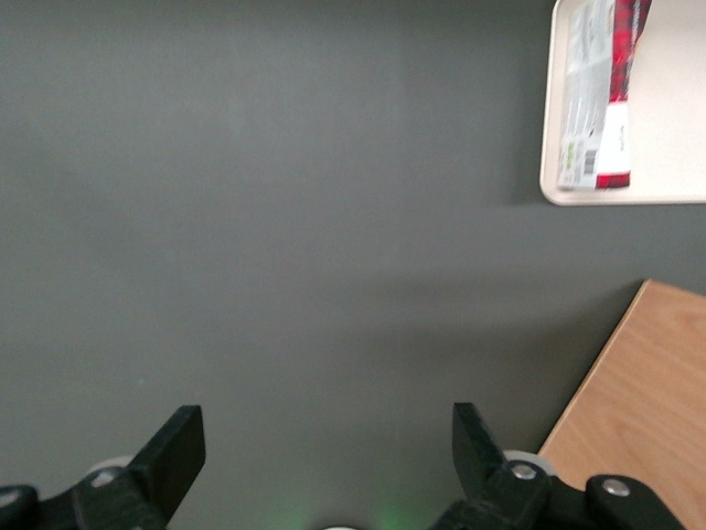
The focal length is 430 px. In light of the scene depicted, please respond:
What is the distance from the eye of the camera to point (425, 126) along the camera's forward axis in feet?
1.80

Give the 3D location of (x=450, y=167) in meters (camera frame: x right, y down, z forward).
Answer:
(0.124, -0.136, 0.562)

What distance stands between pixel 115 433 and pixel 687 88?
93.1cm

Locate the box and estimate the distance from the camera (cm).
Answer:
(600, 95), 46.6 cm

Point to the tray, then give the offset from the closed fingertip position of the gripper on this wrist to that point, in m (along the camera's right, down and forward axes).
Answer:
[672, 166], offset (0.433, -0.192, 0.403)

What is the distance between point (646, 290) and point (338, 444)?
0.50 meters

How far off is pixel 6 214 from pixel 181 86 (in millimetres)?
294

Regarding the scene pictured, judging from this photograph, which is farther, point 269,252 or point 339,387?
point 339,387

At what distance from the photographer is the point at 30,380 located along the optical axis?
62.5 cm

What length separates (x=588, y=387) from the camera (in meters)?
0.61

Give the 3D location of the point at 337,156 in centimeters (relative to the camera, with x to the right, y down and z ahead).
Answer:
(-2.5, -14.9, 55.7)

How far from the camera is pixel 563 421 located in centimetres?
62.8

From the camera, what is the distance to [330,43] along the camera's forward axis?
0.52 m

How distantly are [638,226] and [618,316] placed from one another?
130 millimetres

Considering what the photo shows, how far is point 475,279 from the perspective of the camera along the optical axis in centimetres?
60.0

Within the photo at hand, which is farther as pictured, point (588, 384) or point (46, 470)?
point (46, 470)

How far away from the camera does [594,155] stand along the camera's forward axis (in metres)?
0.48

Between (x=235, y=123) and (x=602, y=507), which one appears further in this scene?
(x=235, y=123)

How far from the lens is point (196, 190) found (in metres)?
0.56

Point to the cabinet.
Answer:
(645, 407)
